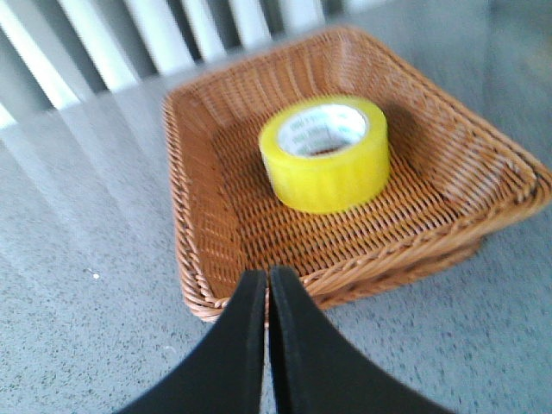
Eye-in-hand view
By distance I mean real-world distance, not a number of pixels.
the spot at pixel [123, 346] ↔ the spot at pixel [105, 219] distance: 6.5 inches.
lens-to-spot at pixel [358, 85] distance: 19.2 inches.
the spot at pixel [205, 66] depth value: 27.7 inches.
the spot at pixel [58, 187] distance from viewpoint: 20.4 inches.
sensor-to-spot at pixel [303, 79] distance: 20.3 inches.
